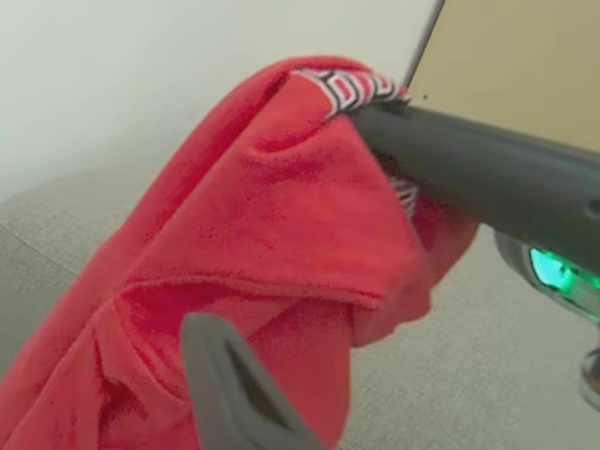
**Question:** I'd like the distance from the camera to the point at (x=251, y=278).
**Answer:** The camera is 0.151 metres from the point at (x=251, y=278).

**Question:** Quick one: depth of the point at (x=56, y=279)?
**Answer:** 0.535 metres or so.

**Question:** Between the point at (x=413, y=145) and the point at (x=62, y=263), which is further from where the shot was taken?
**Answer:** The point at (x=62, y=263).

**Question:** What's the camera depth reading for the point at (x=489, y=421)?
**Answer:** Looks like 0.503 metres.

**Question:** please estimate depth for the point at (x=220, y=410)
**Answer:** The depth is 0.086 metres.

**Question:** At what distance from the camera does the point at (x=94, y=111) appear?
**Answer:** Its depth is about 0.965 metres.

